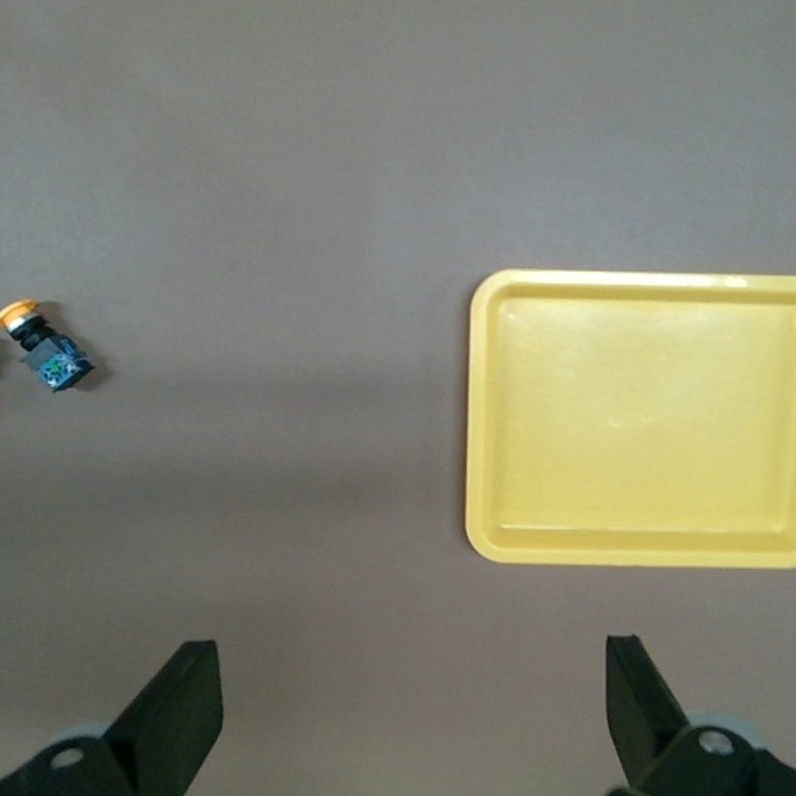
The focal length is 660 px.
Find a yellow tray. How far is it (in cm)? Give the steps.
Position in the image: (659, 416)
Edges: (656, 565), (663, 273)
Size in the image = sqrt((663 - 656)^2 + (565 - 273)^2) = 292 px
Physical size: about 26.5 cm
Distance = focal length * physical size / size in the image = 660 * 26.5 / 292 = 59.9 cm
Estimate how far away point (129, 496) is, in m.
0.623
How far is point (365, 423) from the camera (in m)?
0.610
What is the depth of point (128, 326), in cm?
59.6
